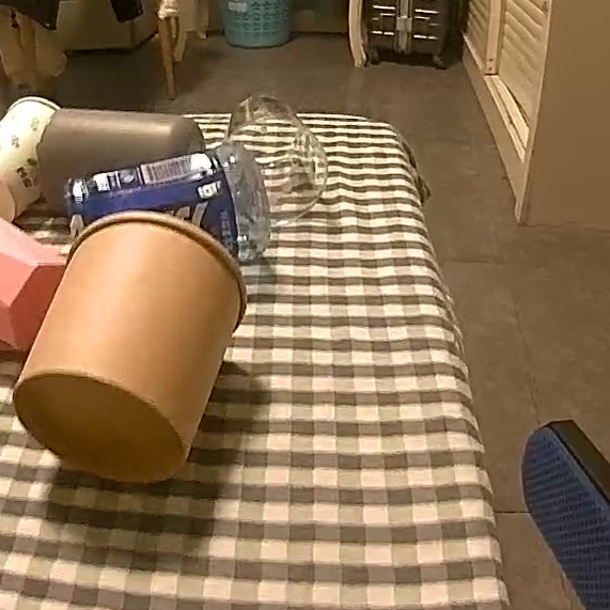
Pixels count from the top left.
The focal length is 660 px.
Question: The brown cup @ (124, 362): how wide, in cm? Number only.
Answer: 7.2

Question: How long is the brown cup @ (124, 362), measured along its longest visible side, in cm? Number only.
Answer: 11.6

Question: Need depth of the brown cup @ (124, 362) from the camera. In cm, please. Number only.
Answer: 23.2

